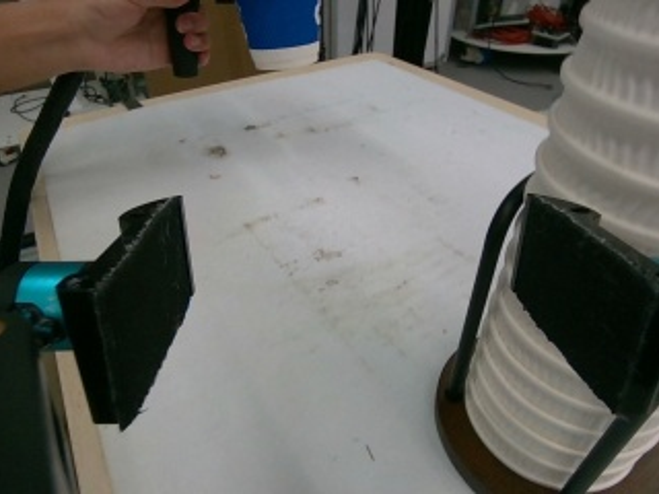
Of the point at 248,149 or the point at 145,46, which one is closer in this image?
the point at 145,46

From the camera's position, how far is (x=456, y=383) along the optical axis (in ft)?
0.738

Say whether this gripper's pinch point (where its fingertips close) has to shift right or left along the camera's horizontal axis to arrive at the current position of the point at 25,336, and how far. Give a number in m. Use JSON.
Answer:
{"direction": "left", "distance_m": 0.050}

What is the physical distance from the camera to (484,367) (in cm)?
20.0

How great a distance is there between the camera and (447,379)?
0.240 metres

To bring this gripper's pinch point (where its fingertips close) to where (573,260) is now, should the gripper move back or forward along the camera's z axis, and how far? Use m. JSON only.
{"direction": "back", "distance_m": 0.021}

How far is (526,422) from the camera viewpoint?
0.183m

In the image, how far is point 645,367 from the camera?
7.5 centimetres

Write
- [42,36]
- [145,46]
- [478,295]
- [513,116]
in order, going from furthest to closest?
[513,116] > [145,46] > [42,36] > [478,295]

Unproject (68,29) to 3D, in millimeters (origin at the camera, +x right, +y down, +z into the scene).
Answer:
(-207, -173, 346)

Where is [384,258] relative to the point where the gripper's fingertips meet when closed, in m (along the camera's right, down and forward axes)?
(0.035, 0.000, 0.226)

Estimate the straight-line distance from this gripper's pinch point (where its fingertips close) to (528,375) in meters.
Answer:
0.100

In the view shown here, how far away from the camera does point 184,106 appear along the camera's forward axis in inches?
22.89

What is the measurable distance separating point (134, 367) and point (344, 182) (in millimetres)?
358

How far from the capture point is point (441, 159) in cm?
46.1

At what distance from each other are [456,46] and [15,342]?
10.783 ft

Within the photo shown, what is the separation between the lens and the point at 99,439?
0.745ft

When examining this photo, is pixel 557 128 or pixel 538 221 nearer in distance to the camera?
pixel 538 221

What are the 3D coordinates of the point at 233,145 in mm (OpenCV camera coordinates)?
(-106, -113, 491)

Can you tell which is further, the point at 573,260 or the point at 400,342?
the point at 400,342

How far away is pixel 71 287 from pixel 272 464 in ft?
0.582

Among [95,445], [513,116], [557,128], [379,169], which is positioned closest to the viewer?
[557,128]

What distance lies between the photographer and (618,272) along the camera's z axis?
8.0cm

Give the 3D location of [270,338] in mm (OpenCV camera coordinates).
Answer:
(-37, 57, 279)

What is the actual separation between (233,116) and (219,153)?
0.321 feet

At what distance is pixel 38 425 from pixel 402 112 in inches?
21.93
